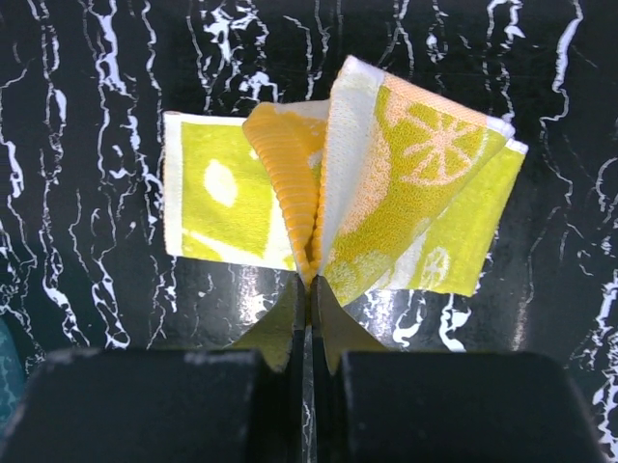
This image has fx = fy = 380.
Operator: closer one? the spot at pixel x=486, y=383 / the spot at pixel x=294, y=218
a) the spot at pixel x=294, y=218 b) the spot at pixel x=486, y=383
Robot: b
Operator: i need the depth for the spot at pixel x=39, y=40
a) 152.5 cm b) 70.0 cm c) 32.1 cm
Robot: c
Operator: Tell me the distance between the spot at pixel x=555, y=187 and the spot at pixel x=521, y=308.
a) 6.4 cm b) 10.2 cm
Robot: b
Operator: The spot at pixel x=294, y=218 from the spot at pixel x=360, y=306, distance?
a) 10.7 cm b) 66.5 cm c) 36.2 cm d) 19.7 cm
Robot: d
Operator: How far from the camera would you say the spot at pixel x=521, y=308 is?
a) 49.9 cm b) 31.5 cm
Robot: b
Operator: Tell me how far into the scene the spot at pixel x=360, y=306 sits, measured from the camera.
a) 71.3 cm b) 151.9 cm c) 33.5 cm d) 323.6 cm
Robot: c
